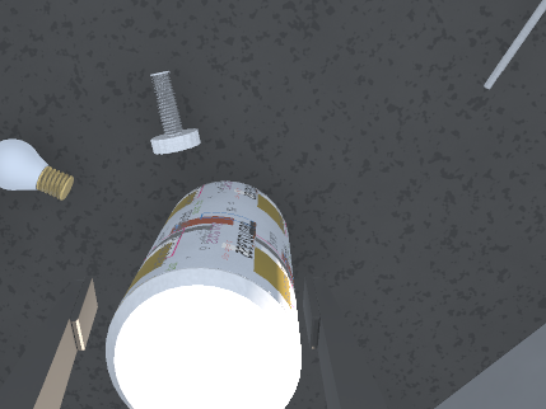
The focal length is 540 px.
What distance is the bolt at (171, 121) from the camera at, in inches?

10.2 inches

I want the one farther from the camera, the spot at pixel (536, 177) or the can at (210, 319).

The spot at pixel (536, 177)

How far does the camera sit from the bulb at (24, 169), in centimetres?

25.9 centimetres

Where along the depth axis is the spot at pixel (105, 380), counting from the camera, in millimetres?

319 millimetres

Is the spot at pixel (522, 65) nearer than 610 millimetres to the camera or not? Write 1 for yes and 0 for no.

1

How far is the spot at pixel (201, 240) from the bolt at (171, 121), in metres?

0.087 metres

